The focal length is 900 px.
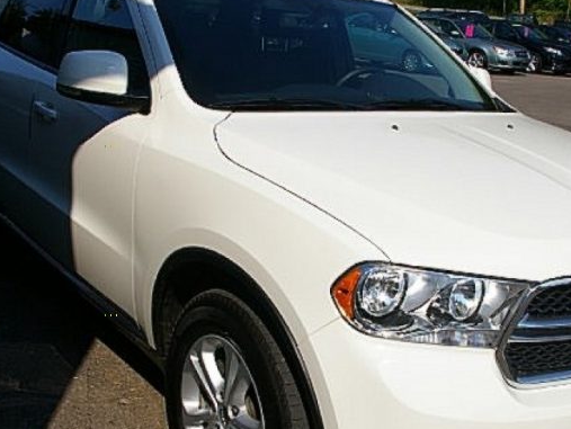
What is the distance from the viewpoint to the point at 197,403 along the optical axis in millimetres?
3003

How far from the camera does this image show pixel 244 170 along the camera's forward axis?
9.12ft

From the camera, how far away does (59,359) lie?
4135 millimetres

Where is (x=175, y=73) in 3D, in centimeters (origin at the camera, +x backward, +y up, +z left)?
(-333, 51, 40)

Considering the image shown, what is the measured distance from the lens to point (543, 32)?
28972 millimetres

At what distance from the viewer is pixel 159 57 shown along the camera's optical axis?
3.40m

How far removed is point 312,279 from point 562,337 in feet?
2.28

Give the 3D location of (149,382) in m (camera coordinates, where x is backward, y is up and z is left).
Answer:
(-3.94, -0.74, 0.60)

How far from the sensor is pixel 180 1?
3.67 m

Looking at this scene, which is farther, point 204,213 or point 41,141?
point 41,141

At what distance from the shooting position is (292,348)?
7.99 feet

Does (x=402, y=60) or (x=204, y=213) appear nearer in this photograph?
(x=204, y=213)

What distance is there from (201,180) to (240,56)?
2.80 ft

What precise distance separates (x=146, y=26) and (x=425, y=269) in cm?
175

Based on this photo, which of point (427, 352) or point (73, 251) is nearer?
point (427, 352)

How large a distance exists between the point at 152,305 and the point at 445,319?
125 centimetres

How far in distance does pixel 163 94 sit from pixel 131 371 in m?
1.40

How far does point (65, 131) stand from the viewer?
385 cm

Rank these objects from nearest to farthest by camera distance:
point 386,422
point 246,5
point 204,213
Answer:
point 386,422, point 204,213, point 246,5

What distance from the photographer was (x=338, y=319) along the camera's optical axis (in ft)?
7.62

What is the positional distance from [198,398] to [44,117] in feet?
5.46

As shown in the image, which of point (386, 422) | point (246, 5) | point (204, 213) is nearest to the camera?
point (386, 422)

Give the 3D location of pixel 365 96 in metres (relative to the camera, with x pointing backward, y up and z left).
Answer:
(-3.70, 0.48, -0.33)
